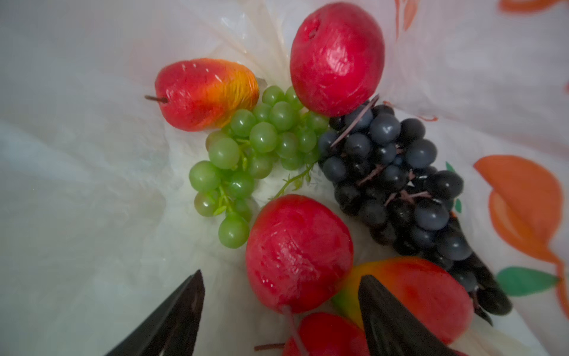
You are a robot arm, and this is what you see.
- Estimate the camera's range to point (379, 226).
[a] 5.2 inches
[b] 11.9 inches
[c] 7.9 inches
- a
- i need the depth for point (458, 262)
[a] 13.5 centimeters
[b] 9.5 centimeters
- a
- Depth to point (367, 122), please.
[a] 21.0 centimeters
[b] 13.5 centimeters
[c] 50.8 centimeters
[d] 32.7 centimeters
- b
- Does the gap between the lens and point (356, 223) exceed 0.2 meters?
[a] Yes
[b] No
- b
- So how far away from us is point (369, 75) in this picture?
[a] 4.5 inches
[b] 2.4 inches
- a
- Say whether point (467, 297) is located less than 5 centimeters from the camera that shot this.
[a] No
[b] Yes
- a
